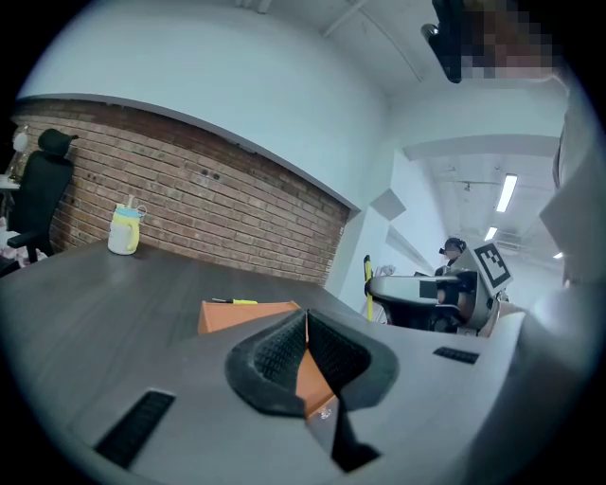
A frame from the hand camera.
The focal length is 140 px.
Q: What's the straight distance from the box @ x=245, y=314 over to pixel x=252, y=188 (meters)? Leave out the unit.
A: 0.754
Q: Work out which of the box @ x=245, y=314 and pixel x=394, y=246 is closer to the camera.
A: box @ x=245, y=314
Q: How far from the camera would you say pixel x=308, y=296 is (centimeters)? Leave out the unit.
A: 70.0
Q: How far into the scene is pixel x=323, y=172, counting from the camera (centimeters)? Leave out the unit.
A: 91.1
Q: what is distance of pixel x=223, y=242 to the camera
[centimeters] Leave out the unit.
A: 79.4
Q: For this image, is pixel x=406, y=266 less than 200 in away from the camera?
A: Yes
